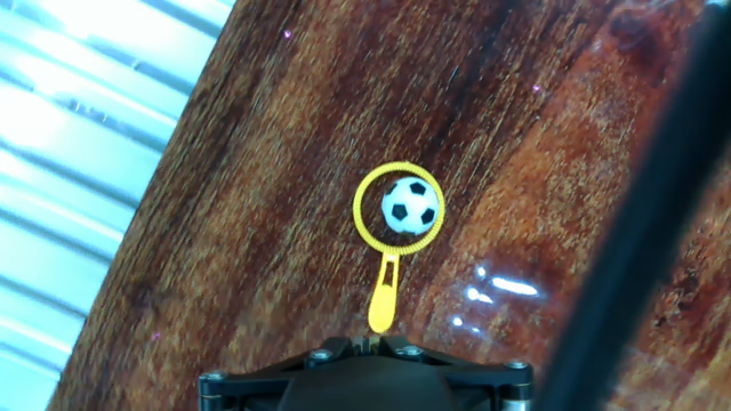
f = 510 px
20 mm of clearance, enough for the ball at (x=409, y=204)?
No
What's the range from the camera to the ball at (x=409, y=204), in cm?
30.6 cm
